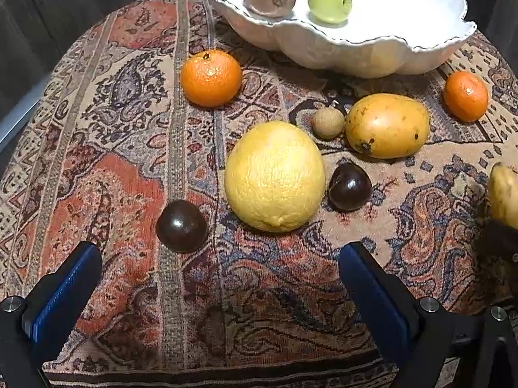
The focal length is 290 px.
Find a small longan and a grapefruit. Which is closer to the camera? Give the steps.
Small longan: at (329, 123), depth: about 18.7 cm
Grapefruit: at (273, 176), depth: about 13.3 cm
Depths: 13.3 < 18.7
Closer to the camera: grapefruit
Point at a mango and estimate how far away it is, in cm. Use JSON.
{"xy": [388, 125], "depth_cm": 16.0}
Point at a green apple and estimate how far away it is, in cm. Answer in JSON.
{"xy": [329, 2], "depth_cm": 24.6}
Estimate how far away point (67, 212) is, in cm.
18.6
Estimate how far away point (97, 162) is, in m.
0.208
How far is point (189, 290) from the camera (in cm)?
14.8
